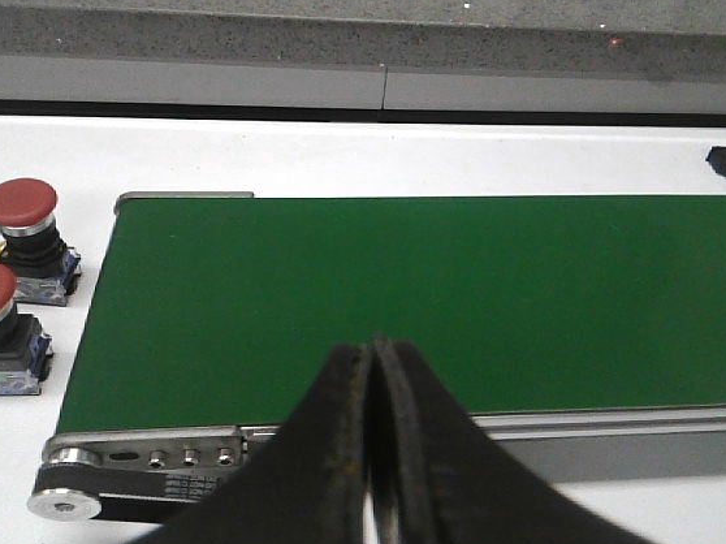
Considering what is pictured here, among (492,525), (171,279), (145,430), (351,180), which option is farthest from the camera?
(351,180)

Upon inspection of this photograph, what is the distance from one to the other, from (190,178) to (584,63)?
1.119ft

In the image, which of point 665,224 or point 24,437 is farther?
point 665,224

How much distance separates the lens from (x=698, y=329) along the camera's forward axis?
33.8cm

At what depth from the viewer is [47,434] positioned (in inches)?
13.70

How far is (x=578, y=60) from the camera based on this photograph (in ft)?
1.756

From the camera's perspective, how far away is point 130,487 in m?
0.270

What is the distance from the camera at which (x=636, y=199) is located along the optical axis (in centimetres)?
40.9

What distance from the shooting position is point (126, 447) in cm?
27.8

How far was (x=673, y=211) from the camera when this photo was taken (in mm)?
403

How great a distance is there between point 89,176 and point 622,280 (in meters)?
0.383

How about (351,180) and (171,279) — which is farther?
(351,180)

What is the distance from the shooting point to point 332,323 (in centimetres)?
32.6

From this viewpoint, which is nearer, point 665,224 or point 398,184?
point 665,224

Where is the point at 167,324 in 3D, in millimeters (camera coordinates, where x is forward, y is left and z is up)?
(318, 96, -26)

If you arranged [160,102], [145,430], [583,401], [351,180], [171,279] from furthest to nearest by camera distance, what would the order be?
[160,102] → [351,180] → [171,279] → [583,401] → [145,430]

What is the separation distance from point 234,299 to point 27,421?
0.434 feet

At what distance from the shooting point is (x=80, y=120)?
1.756 feet

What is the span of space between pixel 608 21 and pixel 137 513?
1.636ft

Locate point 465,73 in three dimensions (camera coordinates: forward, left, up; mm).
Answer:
(539, -87, 169)

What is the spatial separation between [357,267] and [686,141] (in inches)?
15.44

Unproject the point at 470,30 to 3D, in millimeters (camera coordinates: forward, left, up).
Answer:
(506, -86, 193)

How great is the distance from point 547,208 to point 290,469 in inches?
13.86
